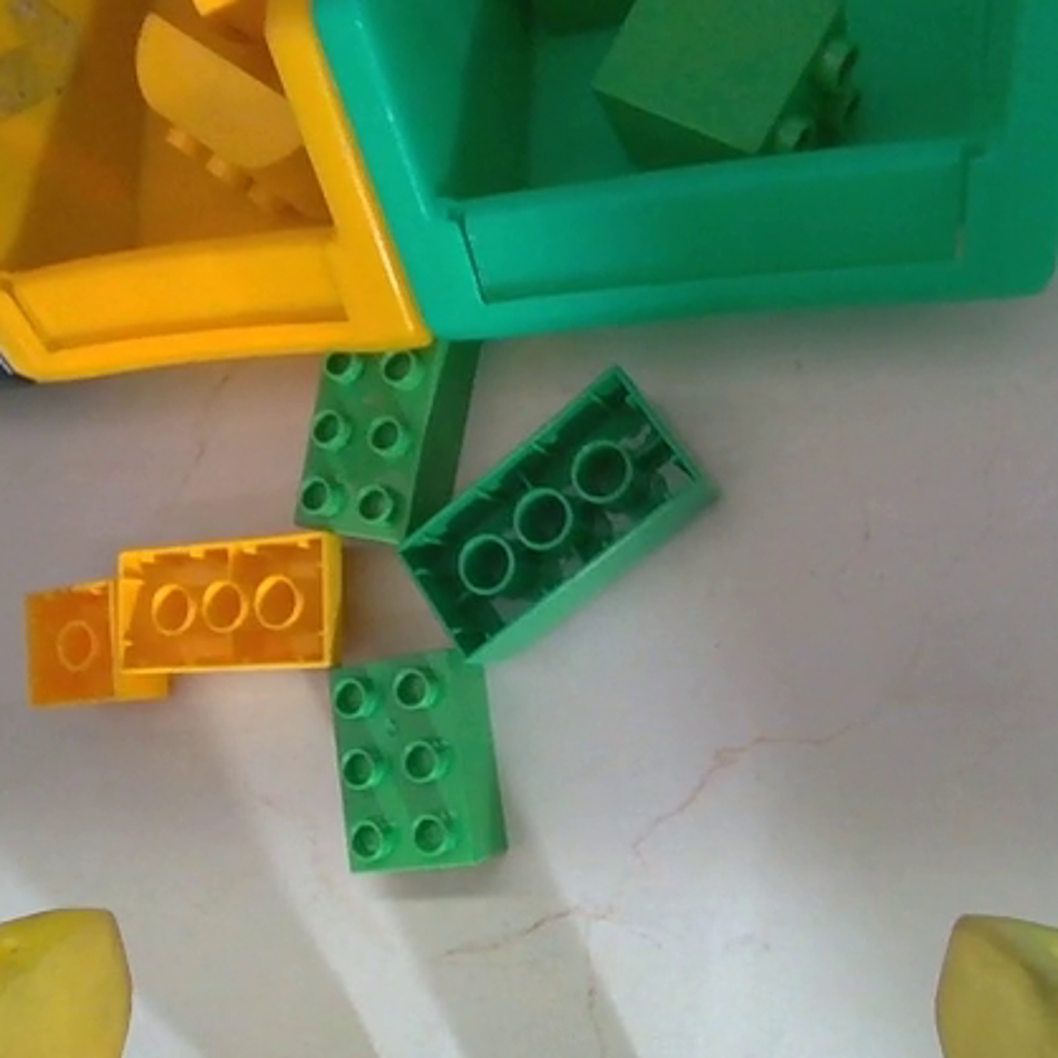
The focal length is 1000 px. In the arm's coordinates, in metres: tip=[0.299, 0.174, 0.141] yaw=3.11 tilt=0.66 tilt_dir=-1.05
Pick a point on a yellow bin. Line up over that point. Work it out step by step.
Yellow bin: pixel (130, 178)
Going straight down, the gripper lands at: (759, 812)
Gap right in the image ~ -0.169 m
Gap up in the image ~ 0.170 m
Image right, in the arm's axes = (cos(yaw), sin(yaw)) = (cos(3.11), sin(3.11)) = (-1.000, 0.032)
Image up, in the arm's axes = (-sin(yaw), cos(yaw)) = (-0.032, -1.000)
Move = gap right * image right + gap up * image up = -0.169 * (-1.000, 0.032) + 0.170 * (-0.032, -1.000) = (0.164, -0.175) m
Goal = tip + move = (0.299, 0.174) + (0.164, -0.175) = (0.463, -0.001) m
Length of the move = sqrt(0.164**2 + (-0.175)**2) = 0.240 m
Lined up before moving (within 0.02 m)? 0.240 >= 0.02, so no
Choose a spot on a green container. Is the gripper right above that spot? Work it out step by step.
Green container: pixel (530, 226)
Going straight down, the gripper lands at: (759, 812)
Gap right in the image ~ -0.034 m
Gap up in the image ~ 0.115 m
Image right, in the arm's axes = (cos(yaw), sin(yaw)) = (cos(3.11), sin(3.11)) = (-1.000, 0.032)
Image up, in the arm's axes = (-sin(yaw), cos(yaw)) = (-0.032, -1.000)
Move = gap right * image right + gap up * image up = -0.034 * (-1.000, 0.032) + 0.115 * (-0.032, -1.000) = (0.030, -0.116) m
Goal = tip + move = (0.299, 0.174) + (0.030, -0.116) = (0.329, 0.058) m
Length of the move = sqrt(0.030**2 + (-0.116)**2) = 0.120 m
Lined up (within 0.02 m)? 0.120 >= 0.02, so no
